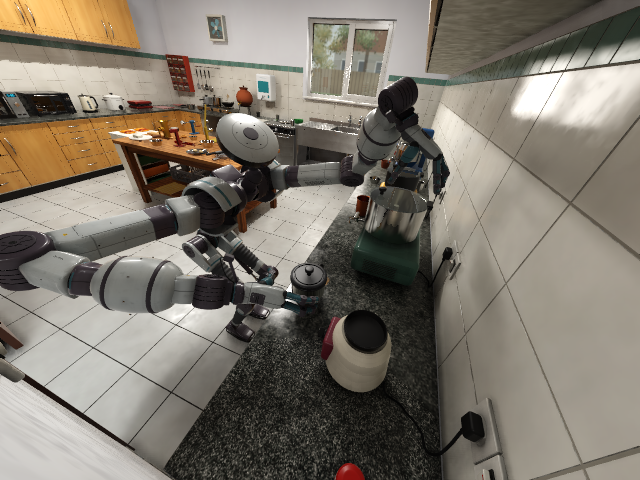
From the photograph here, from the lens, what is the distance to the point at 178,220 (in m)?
0.777

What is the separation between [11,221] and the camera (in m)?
2.494

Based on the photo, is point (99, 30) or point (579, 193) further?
point (99, 30)

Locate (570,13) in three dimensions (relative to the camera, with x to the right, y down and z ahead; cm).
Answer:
(57.3, -51.8, 51.5)

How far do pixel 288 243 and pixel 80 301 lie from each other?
5.801 feet

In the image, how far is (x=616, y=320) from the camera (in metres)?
0.256

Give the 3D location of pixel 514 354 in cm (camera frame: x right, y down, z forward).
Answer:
(34.3, 20.2, 39.8)

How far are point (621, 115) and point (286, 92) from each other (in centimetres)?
465.8

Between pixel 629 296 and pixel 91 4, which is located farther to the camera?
pixel 91 4

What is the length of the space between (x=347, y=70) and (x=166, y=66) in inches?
147.82

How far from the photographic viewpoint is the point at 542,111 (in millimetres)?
532

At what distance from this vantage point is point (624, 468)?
21.4 centimetres

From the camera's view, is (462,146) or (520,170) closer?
(520,170)

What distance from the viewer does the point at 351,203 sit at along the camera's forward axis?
160.6 cm

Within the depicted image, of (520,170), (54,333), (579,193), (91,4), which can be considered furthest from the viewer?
(91,4)

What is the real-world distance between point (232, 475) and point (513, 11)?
4.048 feet

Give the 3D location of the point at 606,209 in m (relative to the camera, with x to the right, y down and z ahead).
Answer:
(0.390, -0.041, 0.306)

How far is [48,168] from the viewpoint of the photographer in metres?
3.034

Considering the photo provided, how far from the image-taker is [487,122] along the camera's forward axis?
909 mm

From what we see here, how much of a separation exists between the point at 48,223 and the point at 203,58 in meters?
3.849

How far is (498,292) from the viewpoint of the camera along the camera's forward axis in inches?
19.66

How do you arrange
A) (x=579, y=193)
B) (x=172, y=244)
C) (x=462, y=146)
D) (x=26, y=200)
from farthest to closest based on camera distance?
(x=26, y=200) → (x=172, y=244) → (x=462, y=146) → (x=579, y=193)

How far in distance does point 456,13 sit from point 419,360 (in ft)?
3.233
